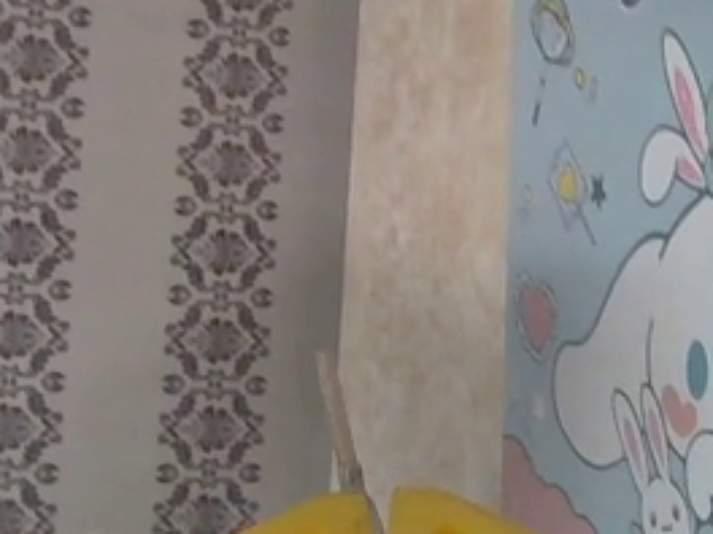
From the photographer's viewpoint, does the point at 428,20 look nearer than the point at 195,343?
Yes

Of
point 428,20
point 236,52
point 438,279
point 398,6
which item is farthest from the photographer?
point 236,52

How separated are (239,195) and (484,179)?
30.6cm

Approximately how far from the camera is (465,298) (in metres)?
0.463

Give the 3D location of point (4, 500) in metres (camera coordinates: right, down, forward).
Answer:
(-0.226, 0.148, 0.703)

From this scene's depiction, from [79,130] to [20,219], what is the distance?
0.069 m

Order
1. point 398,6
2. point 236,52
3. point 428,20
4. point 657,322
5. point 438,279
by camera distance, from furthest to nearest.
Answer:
point 236,52, point 398,6, point 428,20, point 438,279, point 657,322

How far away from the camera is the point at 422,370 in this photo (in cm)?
51.9

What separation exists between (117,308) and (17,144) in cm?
12.5

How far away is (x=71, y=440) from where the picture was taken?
2.329 ft

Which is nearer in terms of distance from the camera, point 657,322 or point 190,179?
point 657,322

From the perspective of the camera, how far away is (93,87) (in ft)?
2.270

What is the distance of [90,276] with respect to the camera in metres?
0.703

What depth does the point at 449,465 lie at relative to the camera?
18.72 inches

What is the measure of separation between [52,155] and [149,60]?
0.088 metres

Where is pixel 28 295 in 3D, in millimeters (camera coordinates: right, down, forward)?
(-211, 17, 694)

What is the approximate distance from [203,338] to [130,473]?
0.099m

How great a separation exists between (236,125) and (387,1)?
0.160m

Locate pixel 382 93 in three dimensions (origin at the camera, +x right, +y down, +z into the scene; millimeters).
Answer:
(15, -102, 610)

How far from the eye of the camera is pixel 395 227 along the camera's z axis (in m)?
0.570

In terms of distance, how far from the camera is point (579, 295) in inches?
7.42

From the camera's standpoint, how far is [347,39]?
72.7 centimetres

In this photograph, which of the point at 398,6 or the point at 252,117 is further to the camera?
the point at 252,117
